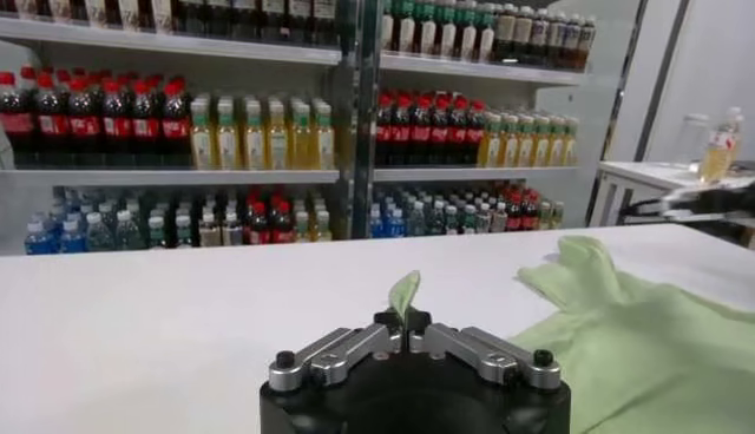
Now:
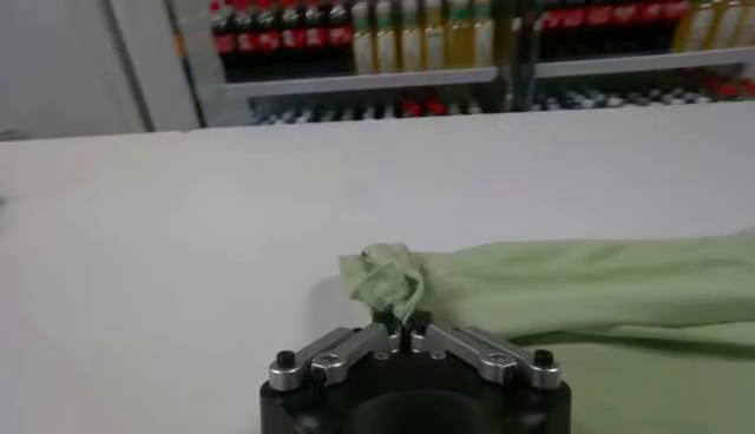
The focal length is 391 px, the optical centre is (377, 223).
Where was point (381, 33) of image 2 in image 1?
[222, 131]
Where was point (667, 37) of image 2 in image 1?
[472, 155]
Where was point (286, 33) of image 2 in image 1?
[107, 120]
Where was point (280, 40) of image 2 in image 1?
[99, 127]
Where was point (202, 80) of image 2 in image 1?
out of view
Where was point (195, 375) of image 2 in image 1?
out of view
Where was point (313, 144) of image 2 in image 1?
[115, 285]
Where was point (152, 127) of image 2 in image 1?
out of view
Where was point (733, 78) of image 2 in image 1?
[519, 188]
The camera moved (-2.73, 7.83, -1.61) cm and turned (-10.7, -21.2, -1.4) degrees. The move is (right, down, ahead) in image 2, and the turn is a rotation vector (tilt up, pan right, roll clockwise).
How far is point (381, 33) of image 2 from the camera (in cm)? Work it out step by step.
Match in image 1: (222, 131)
Lens distortion: small
With the camera's turn undone = (222, 131) rotated by (10.7, 21.2, 1.4) degrees = (373, 57)
Shift in y = 57 - 33 = 24 px
Pixels from centre = 57 - 223 = -166 px
Depth = (focal length · move down - pixels from centre · move ahead) / shift = (391 · 7.83 - (-166) · (-1.61)) / 24 = (3061.53 - 267.26) / 24 = 2794.27 / 24 = 116.4 cm
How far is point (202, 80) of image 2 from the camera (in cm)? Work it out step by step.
Match in image 1: out of view, so can't triangulate
Depth ≈ 122.5 cm
